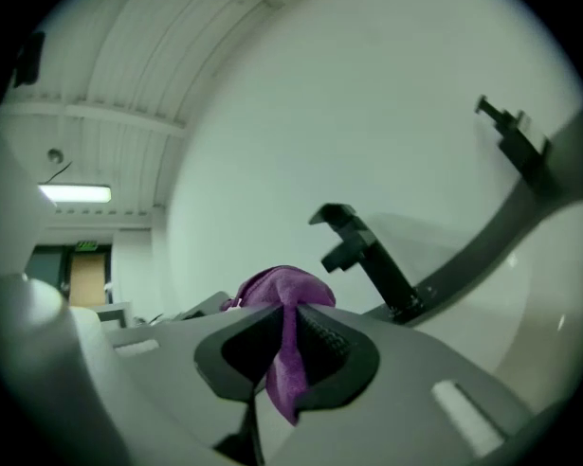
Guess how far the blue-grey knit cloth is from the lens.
There isn't a blue-grey knit cloth in this view.
